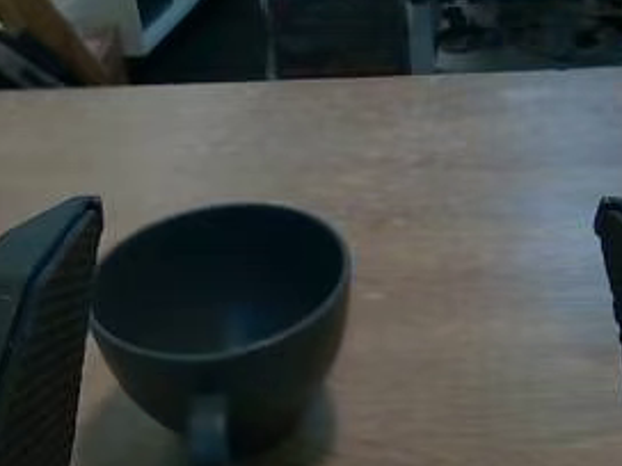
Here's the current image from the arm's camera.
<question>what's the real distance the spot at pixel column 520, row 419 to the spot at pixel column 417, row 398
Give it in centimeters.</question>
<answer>3.6 centimeters</answer>
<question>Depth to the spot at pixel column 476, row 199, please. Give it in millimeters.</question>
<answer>467 millimeters</answer>
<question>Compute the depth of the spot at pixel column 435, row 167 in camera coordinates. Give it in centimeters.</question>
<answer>50.0 centimeters</answer>
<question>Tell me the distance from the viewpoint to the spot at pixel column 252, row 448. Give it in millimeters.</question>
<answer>324 millimeters</answer>
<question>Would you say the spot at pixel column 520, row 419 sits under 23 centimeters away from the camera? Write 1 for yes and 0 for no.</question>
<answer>0</answer>
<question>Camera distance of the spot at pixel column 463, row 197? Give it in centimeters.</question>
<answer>46.9 centimeters</answer>
